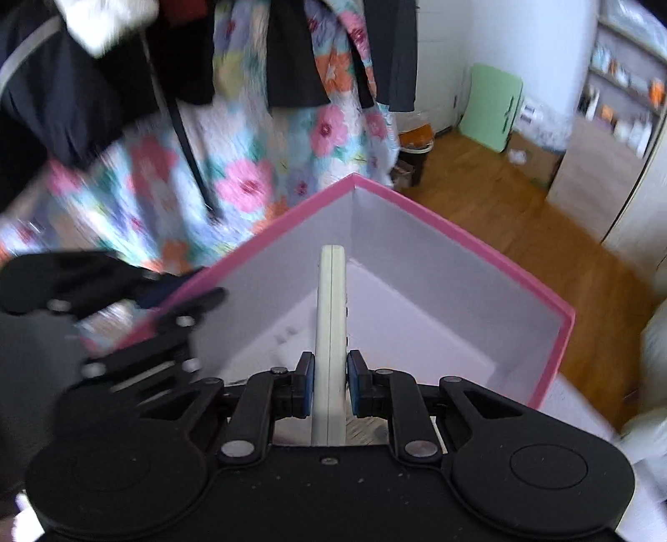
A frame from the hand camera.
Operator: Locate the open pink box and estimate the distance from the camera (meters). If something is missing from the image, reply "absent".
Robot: (x=459, y=238), 0.20 m
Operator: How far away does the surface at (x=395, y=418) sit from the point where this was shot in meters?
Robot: Somewhere near 0.07 m.
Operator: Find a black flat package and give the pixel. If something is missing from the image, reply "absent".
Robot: absent
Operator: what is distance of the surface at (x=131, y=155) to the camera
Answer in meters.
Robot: 0.52 m or so.
